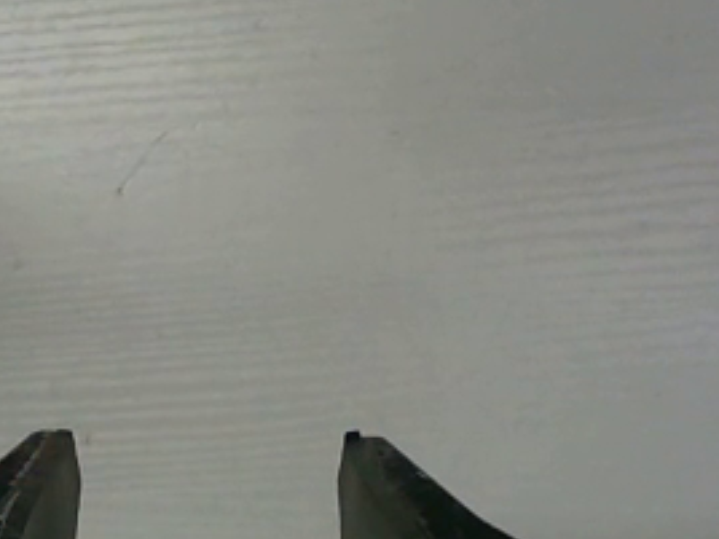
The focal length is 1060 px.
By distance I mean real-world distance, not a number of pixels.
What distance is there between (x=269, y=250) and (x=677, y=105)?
0.351 ft

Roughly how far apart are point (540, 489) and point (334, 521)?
0.174ft

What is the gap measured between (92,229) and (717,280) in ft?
0.52

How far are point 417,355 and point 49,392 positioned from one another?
0.10m

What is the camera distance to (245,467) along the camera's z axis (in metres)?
0.28

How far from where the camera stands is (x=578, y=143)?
0.28 m

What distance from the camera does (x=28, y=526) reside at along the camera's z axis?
0.11 metres

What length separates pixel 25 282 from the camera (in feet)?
0.92

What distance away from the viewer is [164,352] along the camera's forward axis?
279mm

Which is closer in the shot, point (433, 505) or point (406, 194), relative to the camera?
point (433, 505)

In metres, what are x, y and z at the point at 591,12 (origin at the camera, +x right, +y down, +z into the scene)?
(0.057, -0.064, 0.276)

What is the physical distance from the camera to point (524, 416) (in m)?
0.28

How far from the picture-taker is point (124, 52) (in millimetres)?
281

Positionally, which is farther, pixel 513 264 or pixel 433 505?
pixel 513 264

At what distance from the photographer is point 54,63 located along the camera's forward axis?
28.2 centimetres

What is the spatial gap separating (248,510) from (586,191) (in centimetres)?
11.9

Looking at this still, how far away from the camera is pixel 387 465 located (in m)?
0.13

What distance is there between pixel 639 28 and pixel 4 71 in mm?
166

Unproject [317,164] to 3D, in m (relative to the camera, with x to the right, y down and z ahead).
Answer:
(-0.011, -0.027, 0.279)

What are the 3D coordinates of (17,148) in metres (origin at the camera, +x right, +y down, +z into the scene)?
(-0.094, -0.033, 0.282)

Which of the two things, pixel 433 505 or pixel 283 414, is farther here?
pixel 283 414
